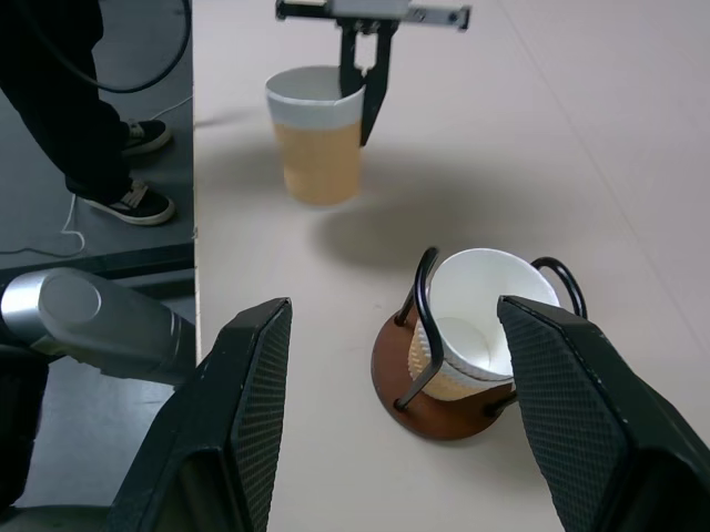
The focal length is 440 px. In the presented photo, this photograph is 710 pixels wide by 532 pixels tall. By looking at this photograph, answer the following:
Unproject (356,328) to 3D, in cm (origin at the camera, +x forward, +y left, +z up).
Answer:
(34.7, -0.6, -4.9)

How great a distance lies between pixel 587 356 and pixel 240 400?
56 mm

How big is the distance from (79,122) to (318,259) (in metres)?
0.881

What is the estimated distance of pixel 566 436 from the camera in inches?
2.90

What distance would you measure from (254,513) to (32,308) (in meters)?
0.412

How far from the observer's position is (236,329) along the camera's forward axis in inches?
3.14

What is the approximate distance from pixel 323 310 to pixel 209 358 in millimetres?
279

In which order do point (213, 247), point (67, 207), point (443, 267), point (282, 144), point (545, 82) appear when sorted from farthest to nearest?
point (67, 207) > point (545, 82) > point (213, 247) > point (282, 144) > point (443, 267)

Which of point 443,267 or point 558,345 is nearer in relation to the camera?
point 558,345

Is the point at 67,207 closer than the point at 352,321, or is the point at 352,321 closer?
the point at 352,321

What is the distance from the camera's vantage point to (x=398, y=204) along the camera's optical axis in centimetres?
40.3

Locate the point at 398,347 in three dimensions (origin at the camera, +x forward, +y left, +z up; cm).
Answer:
(33.4, -3.8, -6.2)

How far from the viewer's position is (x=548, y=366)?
0.081 meters

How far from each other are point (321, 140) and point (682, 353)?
0.337 meters

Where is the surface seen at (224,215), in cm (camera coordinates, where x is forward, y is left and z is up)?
(38.7, 11.0, 4.5)

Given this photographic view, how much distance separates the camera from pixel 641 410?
0.205 ft

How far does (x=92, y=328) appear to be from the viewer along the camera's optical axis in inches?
16.84

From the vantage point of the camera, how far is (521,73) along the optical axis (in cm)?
50.9

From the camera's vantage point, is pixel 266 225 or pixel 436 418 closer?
pixel 436 418

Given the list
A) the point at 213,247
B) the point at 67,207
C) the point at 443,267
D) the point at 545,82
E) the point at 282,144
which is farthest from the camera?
the point at 67,207

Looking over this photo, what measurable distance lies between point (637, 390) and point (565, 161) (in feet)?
1.445

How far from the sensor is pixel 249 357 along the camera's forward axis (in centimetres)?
7.3

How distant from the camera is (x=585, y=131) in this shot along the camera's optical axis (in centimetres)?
47.1
